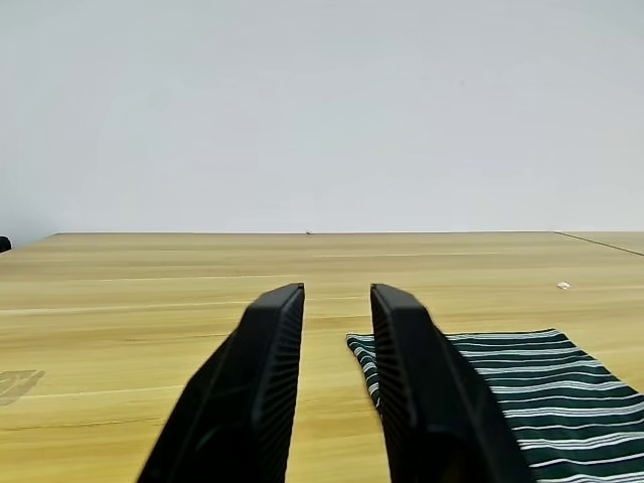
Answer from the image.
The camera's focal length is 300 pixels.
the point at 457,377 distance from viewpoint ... 0.06 m
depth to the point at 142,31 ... 0.62 m
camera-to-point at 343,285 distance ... 0.53 m
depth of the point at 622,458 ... 0.21 m
